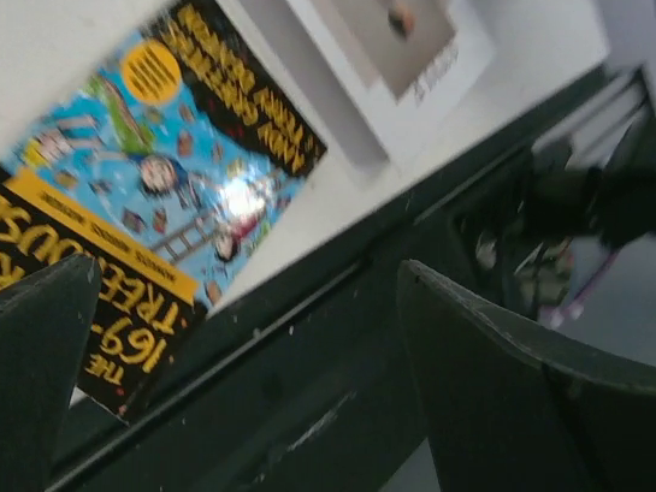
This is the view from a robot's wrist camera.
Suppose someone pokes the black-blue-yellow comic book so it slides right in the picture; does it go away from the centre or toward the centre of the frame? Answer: Toward the centre.
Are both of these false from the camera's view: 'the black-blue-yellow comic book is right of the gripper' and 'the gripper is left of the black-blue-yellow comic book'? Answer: Yes.
